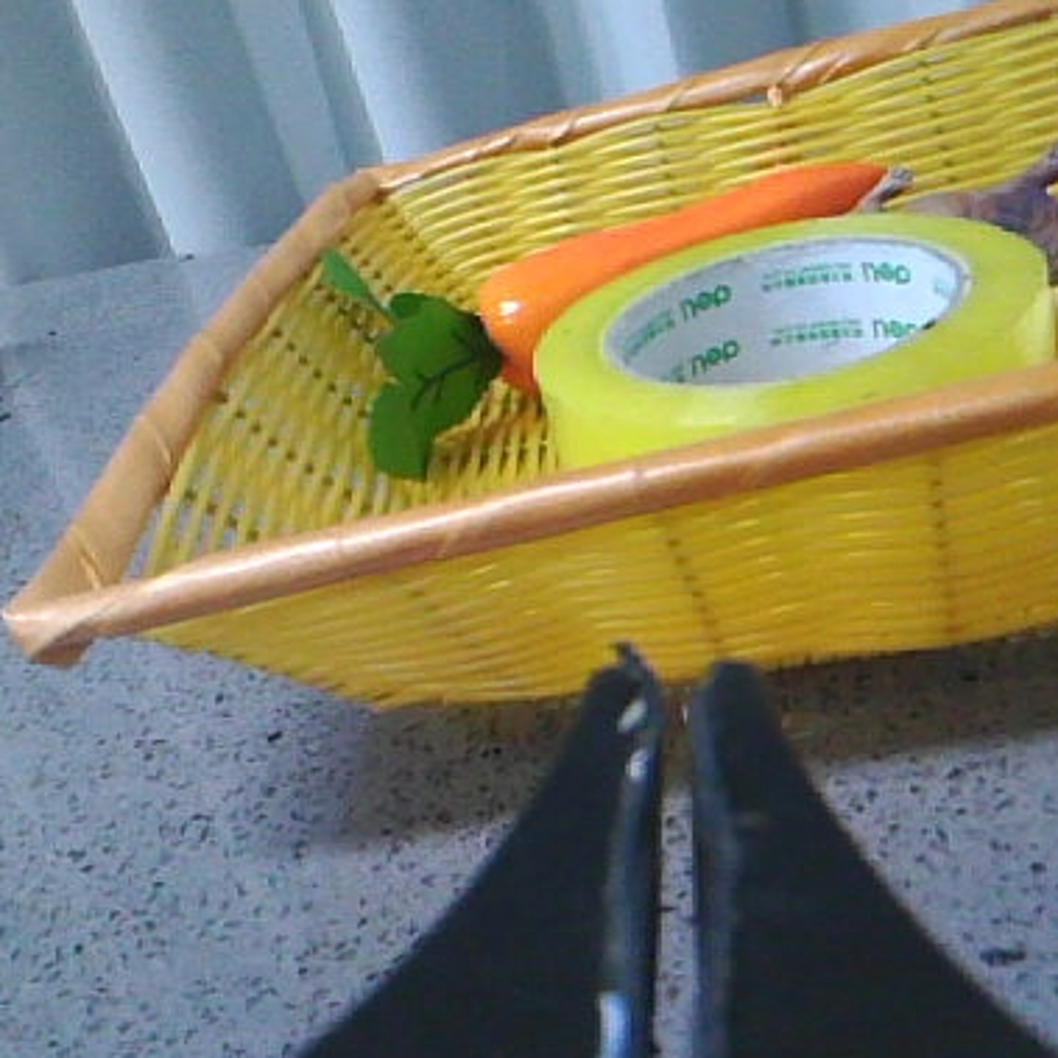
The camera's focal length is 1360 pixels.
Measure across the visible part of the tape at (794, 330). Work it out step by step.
Real span ≈ 10.9 cm
Edge pixels: (538, 379), (1042, 267)
Span in the image = √((1042 - 538)² + (379 - 267)²) = 516 px
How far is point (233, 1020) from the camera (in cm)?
22.9
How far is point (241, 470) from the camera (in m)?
0.311
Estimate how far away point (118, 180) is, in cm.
75.2
